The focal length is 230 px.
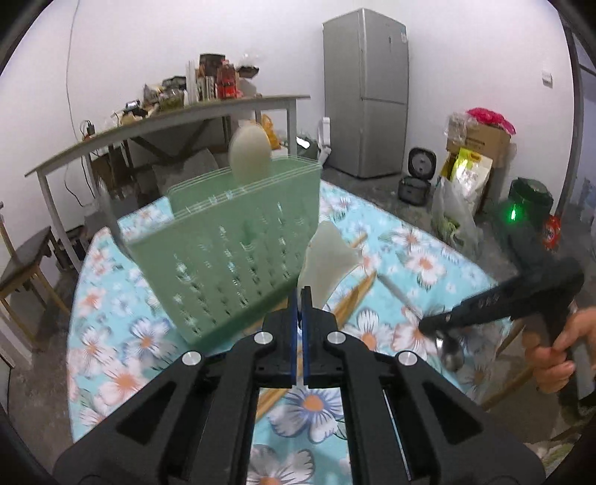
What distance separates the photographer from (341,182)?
197.2cm

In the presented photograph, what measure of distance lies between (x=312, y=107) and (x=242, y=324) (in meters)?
2.359

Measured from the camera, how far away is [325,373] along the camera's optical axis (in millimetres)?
65

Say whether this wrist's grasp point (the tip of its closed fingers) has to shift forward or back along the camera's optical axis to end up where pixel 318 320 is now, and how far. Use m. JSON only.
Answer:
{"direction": "back", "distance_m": 0.037}

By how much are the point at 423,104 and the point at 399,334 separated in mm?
2302

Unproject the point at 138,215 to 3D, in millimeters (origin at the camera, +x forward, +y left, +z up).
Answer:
(422, 365, 51)

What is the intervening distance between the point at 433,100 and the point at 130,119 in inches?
89.46

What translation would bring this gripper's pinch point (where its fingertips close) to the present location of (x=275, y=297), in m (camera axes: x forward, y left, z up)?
(0.116, 0.026, -0.031)

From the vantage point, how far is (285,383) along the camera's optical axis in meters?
0.065

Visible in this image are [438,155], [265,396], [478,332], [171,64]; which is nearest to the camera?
[265,396]

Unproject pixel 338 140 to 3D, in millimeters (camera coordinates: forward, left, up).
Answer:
(2072, -383, 949)

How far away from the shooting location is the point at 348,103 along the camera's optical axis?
1.786 m

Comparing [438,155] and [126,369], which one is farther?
[438,155]

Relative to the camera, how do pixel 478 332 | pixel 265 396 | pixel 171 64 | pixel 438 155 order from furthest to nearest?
pixel 438 155 > pixel 171 64 > pixel 478 332 > pixel 265 396

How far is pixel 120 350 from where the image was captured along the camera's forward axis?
0.560 feet

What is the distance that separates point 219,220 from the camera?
161 mm

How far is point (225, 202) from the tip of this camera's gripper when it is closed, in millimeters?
85

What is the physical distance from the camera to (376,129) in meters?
1.792

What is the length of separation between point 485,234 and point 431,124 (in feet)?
3.801

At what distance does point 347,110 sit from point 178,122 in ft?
5.410

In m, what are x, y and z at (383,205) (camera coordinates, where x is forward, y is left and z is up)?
(1.580, -0.608, 0.231)

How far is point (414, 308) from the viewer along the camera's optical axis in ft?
0.747

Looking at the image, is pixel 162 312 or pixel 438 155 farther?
pixel 438 155

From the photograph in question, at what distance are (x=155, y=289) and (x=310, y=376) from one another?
0.435 feet

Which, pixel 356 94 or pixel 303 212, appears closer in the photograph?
pixel 303 212

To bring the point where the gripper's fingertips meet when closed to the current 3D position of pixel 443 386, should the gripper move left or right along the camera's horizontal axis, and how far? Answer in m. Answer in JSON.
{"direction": "right", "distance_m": 0.044}

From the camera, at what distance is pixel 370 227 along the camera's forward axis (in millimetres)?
368
